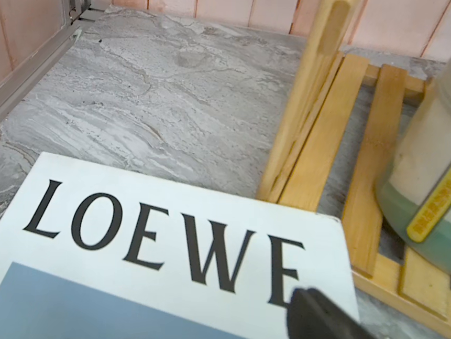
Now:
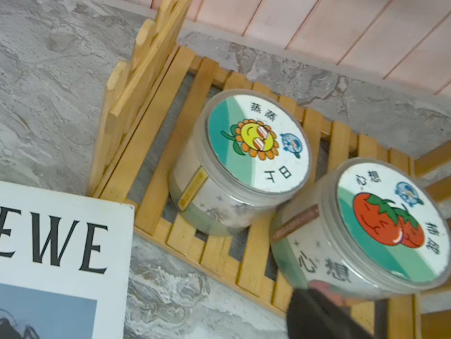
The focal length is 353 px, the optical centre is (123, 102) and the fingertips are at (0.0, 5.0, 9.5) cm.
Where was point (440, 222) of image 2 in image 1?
out of view
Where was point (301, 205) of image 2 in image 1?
out of view
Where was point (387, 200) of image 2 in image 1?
out of view
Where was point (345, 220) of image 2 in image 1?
out of view
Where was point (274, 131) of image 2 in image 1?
out of view
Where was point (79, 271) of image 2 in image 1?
[269, 305]
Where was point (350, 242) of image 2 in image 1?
out of view
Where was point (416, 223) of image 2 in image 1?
out of view
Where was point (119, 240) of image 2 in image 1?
[327, 265]
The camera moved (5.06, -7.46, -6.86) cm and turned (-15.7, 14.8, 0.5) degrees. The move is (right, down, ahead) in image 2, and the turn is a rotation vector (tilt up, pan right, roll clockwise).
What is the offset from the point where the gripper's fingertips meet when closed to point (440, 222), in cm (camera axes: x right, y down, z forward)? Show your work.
Same point in image 1: out of view, so can't triangulate
Depth by eye ≈ 23.0 cm
Right of the camera ≈ 20.8 cm
Down from the camera ≈ 7.3 cm
Offset = (right, down, depth) - fingertips = (20.8, 7.3, 23.0) - (0.0, 5.0, 9.5) = (20.8, 2.3, 13.5) cm
Between the fingers? no
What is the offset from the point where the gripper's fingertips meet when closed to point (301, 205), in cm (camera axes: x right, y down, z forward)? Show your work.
Same point in image 1: out of view, so can't triangulate
Depth by eye ≈ 27.0 cm
Right of the camera ≈ 13.7 cm
Down from the camera ≈ 7.4 cm
Offset = (right, down, depth) - fingertips = (13.7, 7.4, 27.0) - (0.0, 5.0, 9.5) = (13.7, 2.4, 17.5) cm
Between the fingers? no
